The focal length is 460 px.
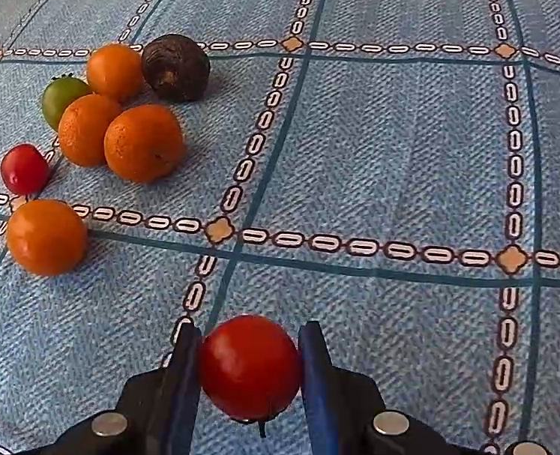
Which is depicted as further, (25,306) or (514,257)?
(25,306)

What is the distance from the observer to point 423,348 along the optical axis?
6.38 inches

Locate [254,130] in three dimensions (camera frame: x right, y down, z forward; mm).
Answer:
(-13, -49, 229)

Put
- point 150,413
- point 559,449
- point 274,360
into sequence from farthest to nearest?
1. point 559,449
2. point 274,360
3. point 150,413

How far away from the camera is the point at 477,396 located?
148 mm

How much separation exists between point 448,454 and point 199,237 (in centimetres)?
15.4

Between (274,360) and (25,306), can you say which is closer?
(274,360)

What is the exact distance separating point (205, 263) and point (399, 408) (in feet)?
0.330

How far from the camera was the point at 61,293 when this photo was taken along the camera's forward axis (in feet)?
0.657

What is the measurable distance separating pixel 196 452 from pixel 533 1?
325mm

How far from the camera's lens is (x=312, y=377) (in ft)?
0.313

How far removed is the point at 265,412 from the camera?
11.0cm

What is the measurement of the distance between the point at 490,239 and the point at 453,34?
0.452ft

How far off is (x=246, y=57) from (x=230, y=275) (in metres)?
0.141

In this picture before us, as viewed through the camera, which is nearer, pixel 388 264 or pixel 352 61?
pixel 388 264

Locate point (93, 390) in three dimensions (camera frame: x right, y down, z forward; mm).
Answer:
(-77, 69, 173)

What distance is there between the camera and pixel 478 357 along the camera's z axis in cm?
15.5

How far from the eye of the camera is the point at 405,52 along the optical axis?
0.245 meters

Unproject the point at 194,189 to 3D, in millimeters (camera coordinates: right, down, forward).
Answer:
(-41, -18, 219)

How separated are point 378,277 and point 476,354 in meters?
0.050

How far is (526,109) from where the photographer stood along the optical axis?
0.682ft

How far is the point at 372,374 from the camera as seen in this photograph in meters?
0.161

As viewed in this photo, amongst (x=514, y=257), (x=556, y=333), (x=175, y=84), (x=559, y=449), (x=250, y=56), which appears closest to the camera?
(x=559, y=449)
